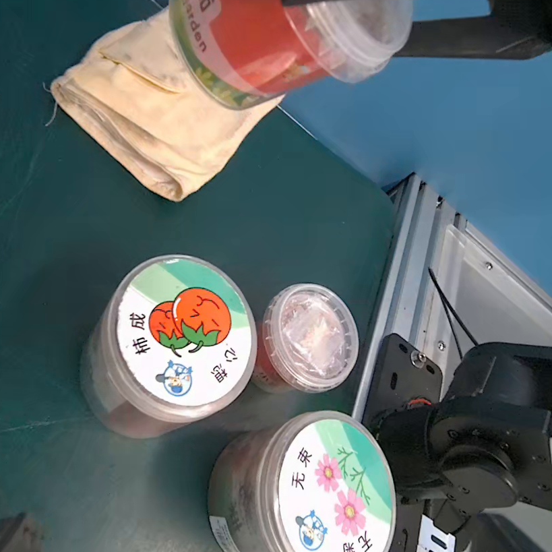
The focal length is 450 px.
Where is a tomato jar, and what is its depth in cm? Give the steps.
Location: (168, 357)
Edge pixels: (104, 313), (240, 393)
Apparent size = √((240 − 104)² + (393 − 313)²) = 158 px
Physical size ≈ 7.9 cm
Distance = focal length × physical size / apparent size = 450 × 7.9 / 158 = 22.5 cm
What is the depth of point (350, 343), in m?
0.31
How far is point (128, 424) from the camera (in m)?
0.26
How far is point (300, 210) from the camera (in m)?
0.43
